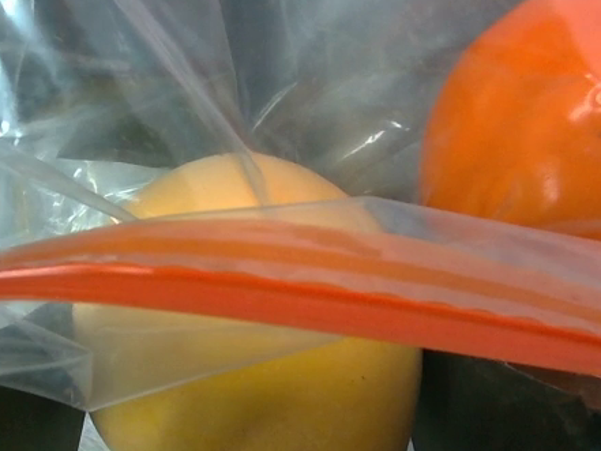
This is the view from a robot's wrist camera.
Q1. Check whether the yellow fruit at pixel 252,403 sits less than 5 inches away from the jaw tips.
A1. yes

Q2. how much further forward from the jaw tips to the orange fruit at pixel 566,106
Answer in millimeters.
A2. 26

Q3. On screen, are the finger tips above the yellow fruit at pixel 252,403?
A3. yes

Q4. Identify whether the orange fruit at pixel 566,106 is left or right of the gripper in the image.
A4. right

